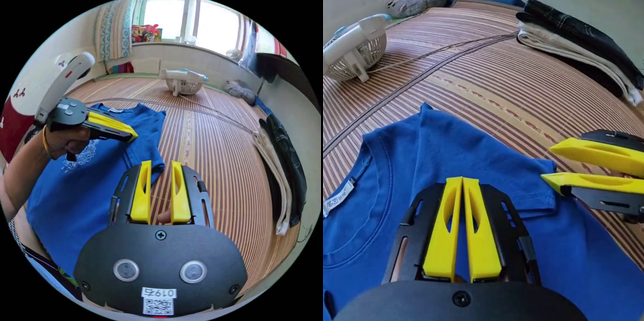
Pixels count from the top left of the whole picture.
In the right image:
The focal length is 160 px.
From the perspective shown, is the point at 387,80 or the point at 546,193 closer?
the point at 546,193

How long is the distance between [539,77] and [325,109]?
28.87 inches

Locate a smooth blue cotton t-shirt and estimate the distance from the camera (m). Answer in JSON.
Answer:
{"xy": [498, 158], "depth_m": 0.268}

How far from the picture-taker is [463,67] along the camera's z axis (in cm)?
43.4

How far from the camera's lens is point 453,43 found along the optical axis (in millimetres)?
538

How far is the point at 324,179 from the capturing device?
0.226 metres

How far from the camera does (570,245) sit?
219 millimetres

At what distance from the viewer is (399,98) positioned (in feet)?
1.187

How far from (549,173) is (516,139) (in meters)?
0.099

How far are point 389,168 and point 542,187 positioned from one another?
0.268m

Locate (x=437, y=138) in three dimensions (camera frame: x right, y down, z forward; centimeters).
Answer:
(-8.4, -4.2, 27.7)

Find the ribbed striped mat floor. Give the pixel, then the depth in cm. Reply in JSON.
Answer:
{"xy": [477, 70], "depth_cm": 42.9}

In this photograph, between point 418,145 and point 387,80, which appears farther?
point 387,80

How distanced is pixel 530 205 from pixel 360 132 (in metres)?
0.403

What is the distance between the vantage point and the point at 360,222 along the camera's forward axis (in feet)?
0.641

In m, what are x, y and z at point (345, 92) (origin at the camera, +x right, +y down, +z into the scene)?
(-0.499, -0.282, 0.403)

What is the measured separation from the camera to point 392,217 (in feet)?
0.688

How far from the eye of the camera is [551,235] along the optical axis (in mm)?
225
